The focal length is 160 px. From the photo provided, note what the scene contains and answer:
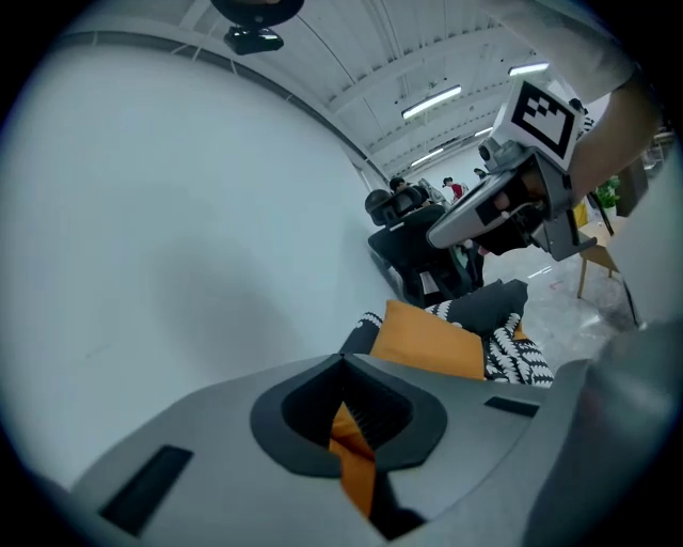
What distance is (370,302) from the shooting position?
91.1 cm

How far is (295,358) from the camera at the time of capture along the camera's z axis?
419 mm

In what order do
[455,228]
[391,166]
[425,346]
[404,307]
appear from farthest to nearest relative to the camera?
[391,166] → [404,307] → [425,346] → [455,228]

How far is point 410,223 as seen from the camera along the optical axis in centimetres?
85.9

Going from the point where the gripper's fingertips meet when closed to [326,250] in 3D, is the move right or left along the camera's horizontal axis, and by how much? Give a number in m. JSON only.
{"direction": "left", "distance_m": 0.082}

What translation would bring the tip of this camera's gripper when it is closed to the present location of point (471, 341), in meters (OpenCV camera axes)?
(0.408, 0.164, 0.305)

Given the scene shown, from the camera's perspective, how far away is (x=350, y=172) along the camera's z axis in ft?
5.72

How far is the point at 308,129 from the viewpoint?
50.31 inches

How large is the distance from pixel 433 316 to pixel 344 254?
54.3 cm

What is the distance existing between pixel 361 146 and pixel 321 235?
2.91m

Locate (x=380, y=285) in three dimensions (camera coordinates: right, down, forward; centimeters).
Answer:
(27.4, 8.5, 112.2)

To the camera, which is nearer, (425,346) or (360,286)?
(425,346)

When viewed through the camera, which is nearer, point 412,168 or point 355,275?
point 355,275

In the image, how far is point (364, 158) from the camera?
308.6cm

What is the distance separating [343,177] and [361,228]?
0.61 metres

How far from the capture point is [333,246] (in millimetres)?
815

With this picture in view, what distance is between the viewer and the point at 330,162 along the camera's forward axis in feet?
4.37

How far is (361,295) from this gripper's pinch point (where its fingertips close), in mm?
754

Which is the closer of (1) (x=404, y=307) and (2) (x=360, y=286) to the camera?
(1) (x=404, y=307)

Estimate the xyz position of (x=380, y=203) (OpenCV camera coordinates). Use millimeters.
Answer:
(231, -422, 907)

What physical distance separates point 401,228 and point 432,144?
507.0cm

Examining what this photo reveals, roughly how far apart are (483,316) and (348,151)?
3133mm

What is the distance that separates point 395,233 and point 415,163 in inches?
209.53

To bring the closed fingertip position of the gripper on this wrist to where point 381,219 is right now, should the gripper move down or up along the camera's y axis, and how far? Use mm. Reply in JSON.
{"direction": "up", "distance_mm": 396}

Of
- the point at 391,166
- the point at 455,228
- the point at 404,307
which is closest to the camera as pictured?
the point at 455,228

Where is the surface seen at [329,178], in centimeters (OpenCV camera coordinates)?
(-9.7, -73.4, 113.8)

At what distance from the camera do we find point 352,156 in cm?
267.0
